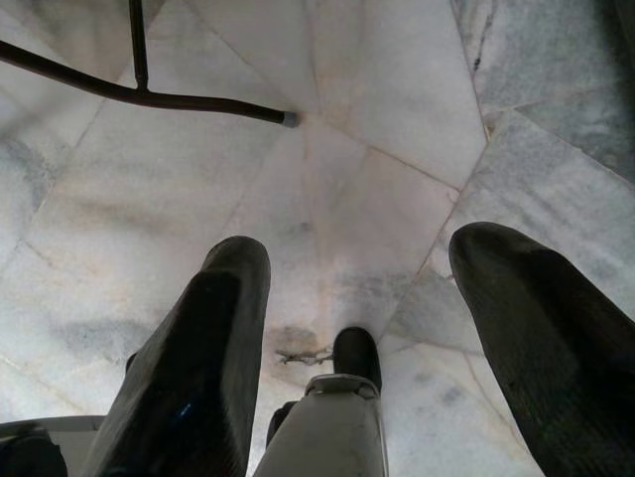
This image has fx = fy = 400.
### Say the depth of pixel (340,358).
Close to 60.2 centimeters.

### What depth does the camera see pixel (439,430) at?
Roughly 61.0 centimeters from the viewpoint.

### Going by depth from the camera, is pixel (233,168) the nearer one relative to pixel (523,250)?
No

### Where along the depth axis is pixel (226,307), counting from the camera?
Estimated at 6.6 centimeters.

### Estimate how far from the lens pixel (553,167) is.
Close to 63.1 centimeters.

